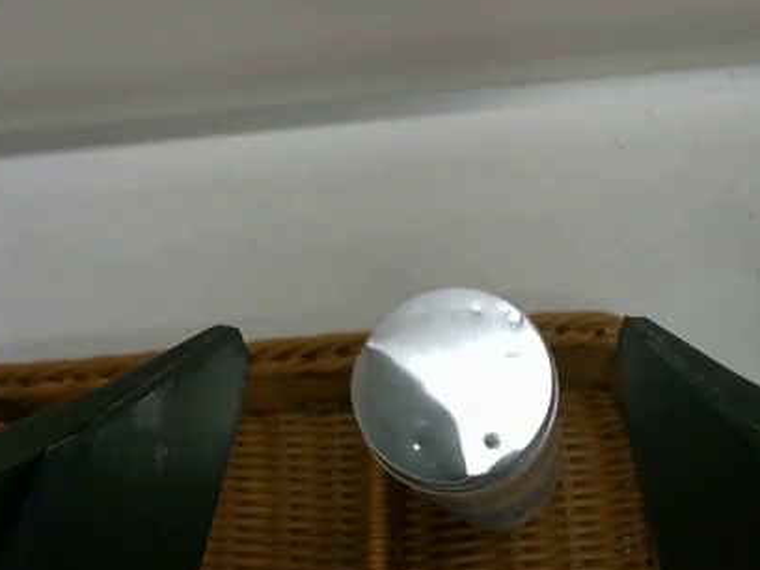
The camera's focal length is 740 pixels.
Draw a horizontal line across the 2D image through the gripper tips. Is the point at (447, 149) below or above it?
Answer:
Above.
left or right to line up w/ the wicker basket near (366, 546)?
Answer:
Left.
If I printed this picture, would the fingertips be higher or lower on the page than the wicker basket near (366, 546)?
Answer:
Higher.
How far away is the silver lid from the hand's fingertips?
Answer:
2.3 in.
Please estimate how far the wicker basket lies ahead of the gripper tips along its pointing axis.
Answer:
0.4 in.
